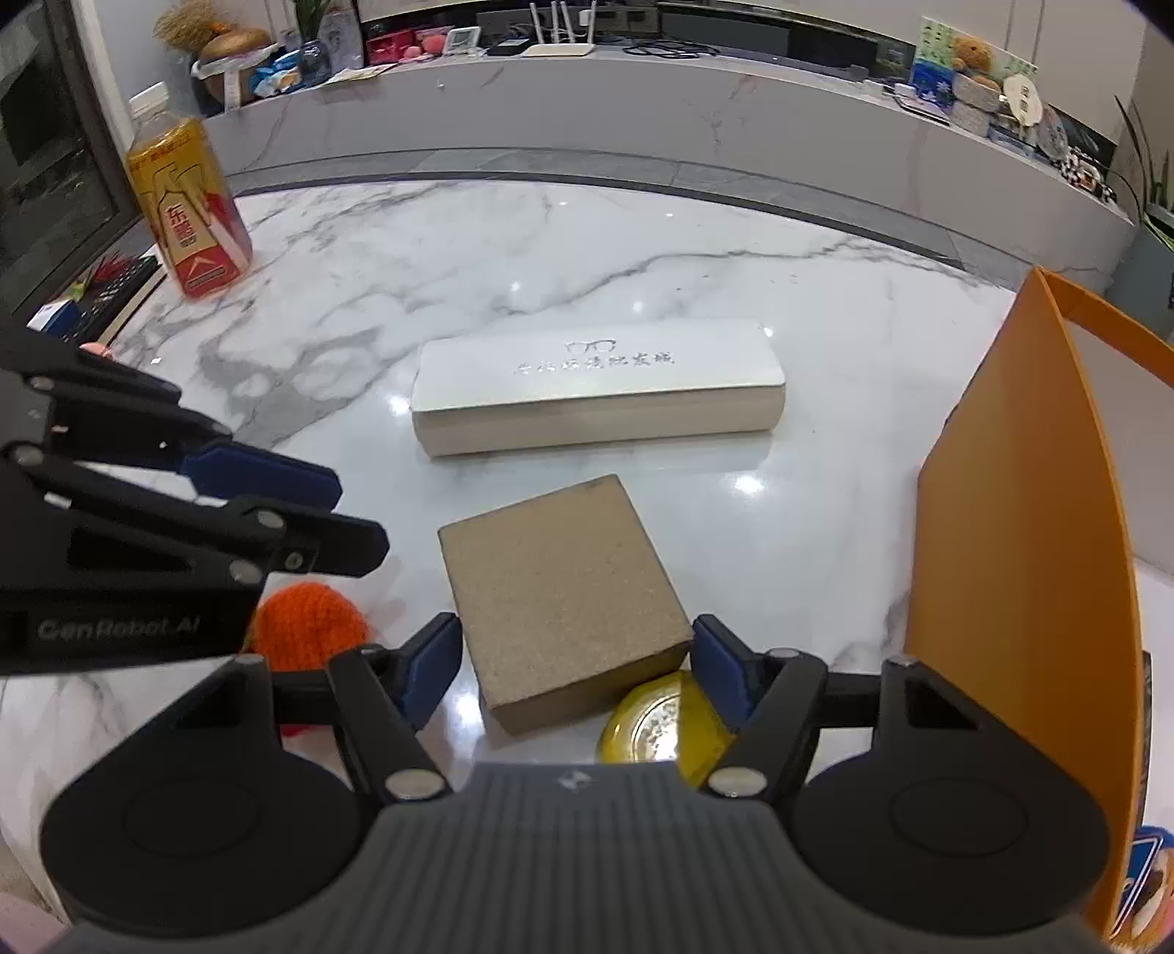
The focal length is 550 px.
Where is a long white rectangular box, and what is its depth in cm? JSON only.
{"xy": [650, 379], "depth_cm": 21.1}
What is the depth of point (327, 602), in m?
0.16
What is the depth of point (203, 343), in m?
0.30
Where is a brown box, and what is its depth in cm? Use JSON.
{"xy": [569, 607], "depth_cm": 13.6}
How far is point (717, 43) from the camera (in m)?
1.18
